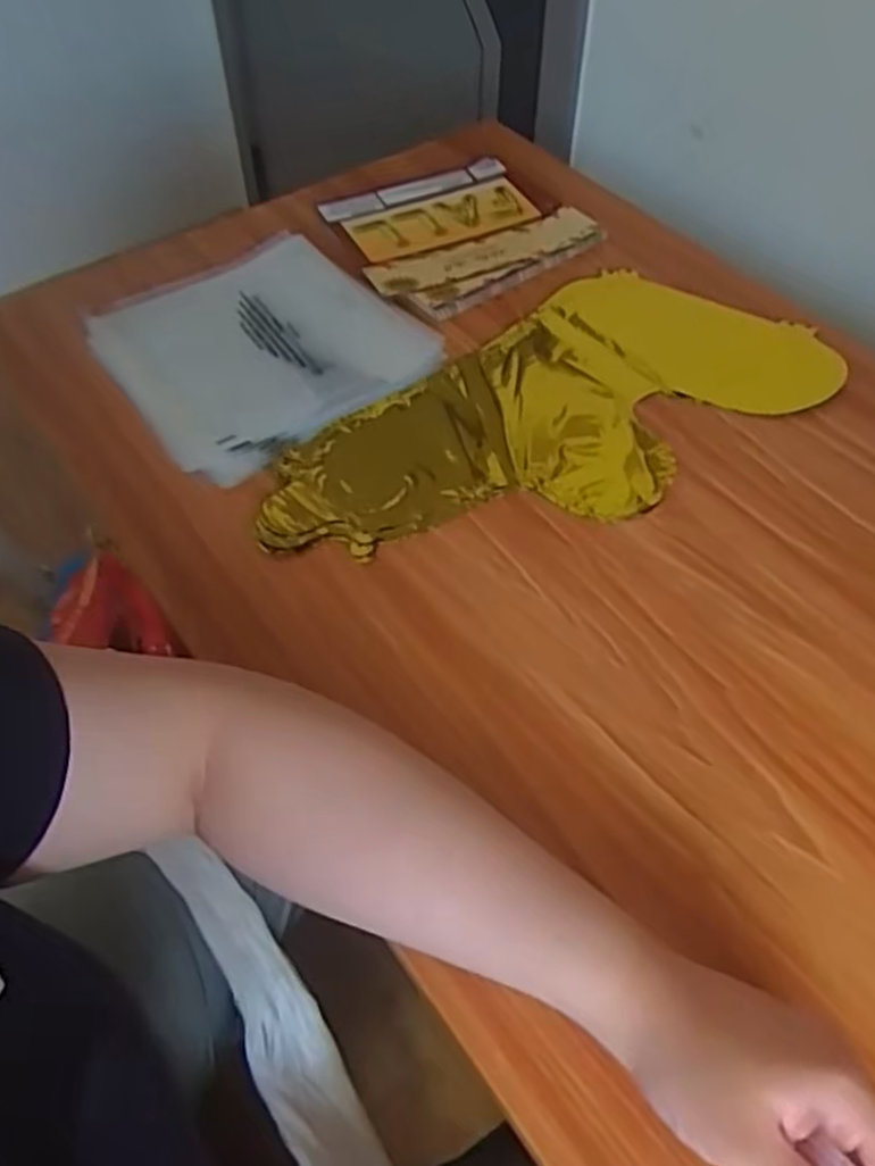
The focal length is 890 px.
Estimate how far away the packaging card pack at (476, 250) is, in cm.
79.0
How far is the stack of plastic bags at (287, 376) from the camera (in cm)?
69.8
